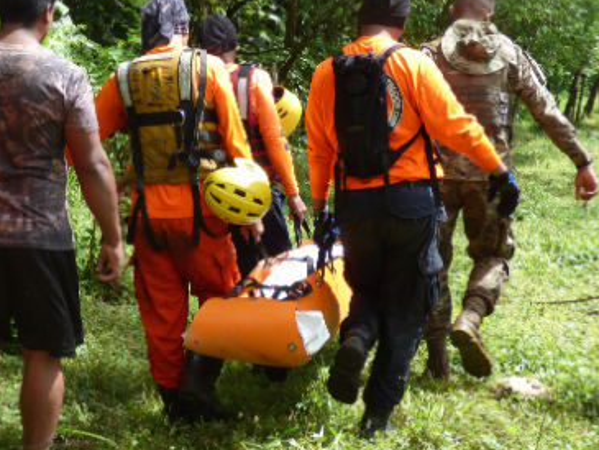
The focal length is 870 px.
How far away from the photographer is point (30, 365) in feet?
12.9

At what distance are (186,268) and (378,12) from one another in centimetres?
177

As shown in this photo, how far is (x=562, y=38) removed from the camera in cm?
1915

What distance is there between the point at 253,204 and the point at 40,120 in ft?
4.25

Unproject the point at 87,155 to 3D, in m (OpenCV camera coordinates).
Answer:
(-0.93, -0.31, 3.78)

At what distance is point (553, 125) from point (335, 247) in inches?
63.6

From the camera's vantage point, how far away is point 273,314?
461cm

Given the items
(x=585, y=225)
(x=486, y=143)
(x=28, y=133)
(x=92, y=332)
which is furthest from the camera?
(x=585, y=225)

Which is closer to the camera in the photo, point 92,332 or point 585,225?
point 92,332

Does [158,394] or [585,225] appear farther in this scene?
[585,225]

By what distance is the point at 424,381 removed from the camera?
583 centimetres

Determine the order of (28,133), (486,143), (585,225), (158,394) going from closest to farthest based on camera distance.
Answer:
(28,133)
(486,143)
(158,394)
(585,225)

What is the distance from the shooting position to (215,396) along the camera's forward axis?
16.2ft

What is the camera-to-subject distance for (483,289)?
18.9 ft

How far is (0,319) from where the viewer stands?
3.89m

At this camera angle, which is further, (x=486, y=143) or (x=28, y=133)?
(x=486, y=143)

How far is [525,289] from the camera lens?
863 cm

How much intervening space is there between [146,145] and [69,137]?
104 centimetres

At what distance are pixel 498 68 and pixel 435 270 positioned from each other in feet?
5.23

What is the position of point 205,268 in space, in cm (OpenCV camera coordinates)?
(-54, 25, 496)

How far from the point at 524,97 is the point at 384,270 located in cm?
171

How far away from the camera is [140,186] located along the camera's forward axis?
4848 mm

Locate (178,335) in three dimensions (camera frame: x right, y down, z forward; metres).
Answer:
(-0.71, 0.64, 5.01)
